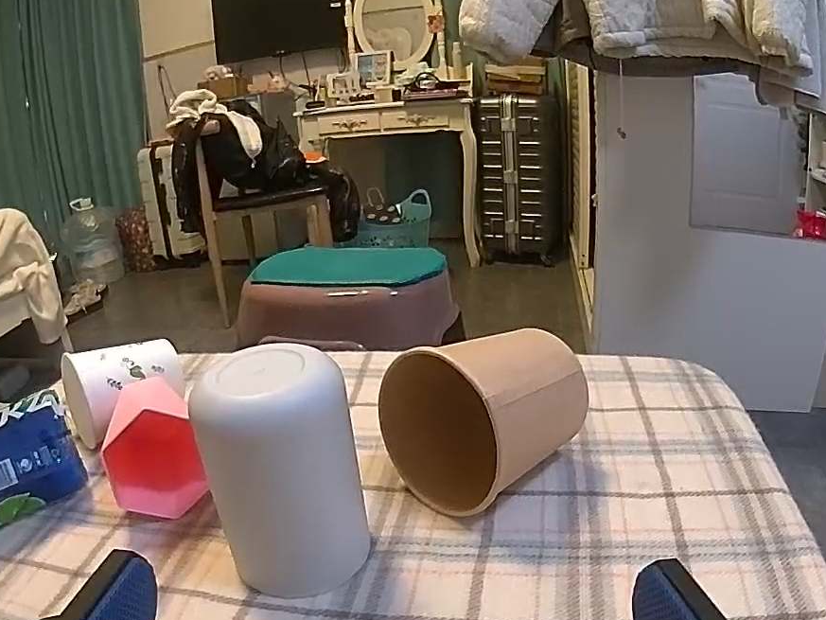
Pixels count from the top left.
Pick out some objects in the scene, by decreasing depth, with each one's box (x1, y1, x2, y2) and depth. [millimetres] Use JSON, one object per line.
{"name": "white vanity table", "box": [298, 97, 481, 266], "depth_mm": 2301}
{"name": "black suitcase", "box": [478, 95, 564, 265], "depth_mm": 2253}
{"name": "purple stool", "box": [236, 247, 460, 351], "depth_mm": 797}
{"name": "white plastic cup", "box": [62, 339, 185, 450], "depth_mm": 360}
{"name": "brown paper cup", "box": [378, 328, 589, 517], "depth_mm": 347}
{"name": "white plastic cup", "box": [187, 344, 371, 598], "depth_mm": 222}

